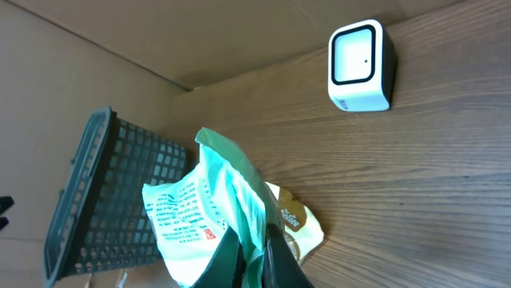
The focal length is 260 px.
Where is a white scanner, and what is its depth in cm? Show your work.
Position in the image: (362, 59)
Endpoints: (362, 21), (362, 110)
Size in the image = 110 − 21 = 89 px
Actual size ≈ 14.0 cm
Distance = focal length × actual size ÷ size in the image = 260 × 14.0 ÷ 89 = 40.9 cm
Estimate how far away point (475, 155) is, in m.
0.321
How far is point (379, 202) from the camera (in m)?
0.386
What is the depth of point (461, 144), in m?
0.335
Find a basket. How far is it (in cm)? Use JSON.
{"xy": [100, 238], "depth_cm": 61.5}
